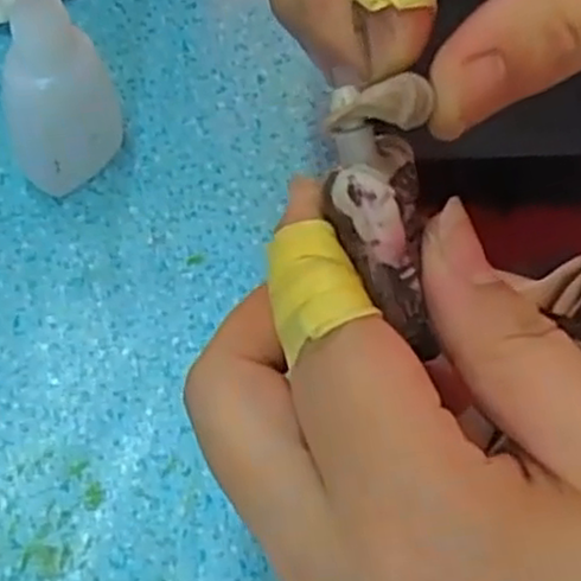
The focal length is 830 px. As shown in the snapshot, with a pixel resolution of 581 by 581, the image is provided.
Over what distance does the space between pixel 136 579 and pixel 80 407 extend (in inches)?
1.86

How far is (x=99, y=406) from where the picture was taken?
0.218m

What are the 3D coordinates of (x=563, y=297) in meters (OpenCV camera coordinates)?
(0.115, 0.003, 0.379)

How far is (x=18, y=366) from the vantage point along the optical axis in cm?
22.1

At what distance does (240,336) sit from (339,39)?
6.1cm

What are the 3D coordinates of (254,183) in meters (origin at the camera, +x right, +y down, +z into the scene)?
(-0.012, -0.033, 0.255)

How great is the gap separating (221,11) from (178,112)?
45 mm

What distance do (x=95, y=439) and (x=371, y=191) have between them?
10.8 cm

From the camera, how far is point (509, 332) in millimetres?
156

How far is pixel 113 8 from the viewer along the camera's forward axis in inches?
11.14

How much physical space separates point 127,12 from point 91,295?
0.111 meters

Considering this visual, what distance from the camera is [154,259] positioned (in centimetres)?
24.1

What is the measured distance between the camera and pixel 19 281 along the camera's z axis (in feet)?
0.763

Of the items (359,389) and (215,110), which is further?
(215,110)

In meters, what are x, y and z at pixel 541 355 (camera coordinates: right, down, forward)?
(0.043, 0.011, 0.155)

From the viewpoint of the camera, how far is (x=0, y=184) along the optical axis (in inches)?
9.70

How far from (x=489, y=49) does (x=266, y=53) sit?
0.452ft

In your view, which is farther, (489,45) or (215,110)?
(215,110)

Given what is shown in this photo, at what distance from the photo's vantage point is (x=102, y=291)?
23.4 cm

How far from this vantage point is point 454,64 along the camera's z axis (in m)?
0.151
